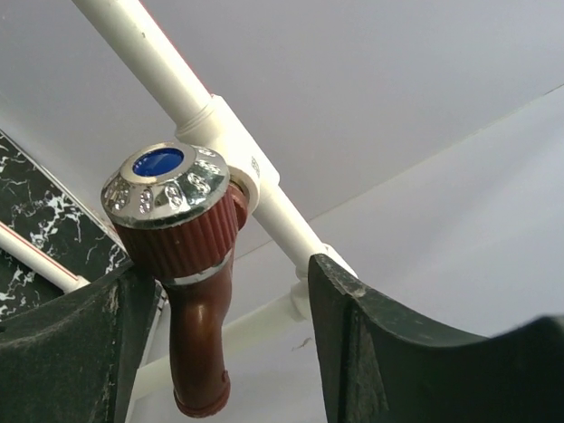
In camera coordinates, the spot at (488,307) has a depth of 406 millimeters.
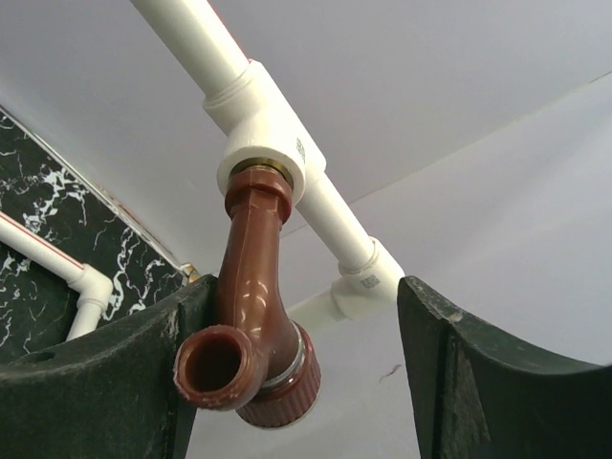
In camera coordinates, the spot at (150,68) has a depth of 565 millimeters.
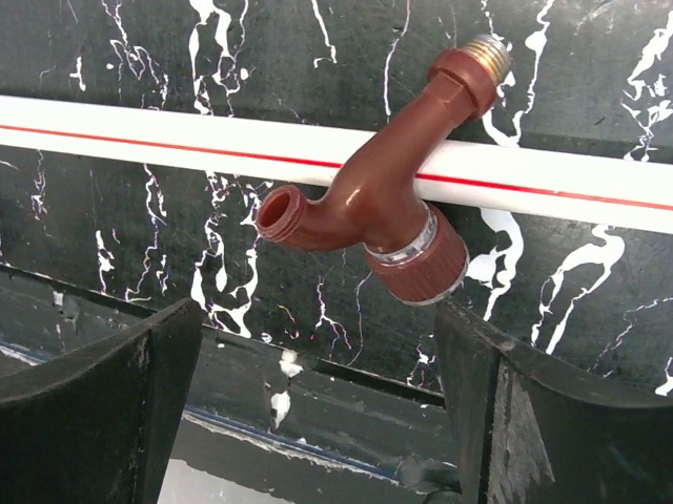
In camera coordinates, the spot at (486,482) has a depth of 98 millimeters.
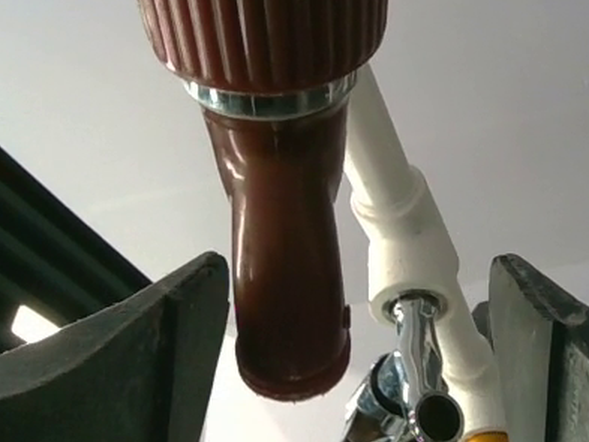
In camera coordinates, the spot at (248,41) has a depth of 84 millimeters.
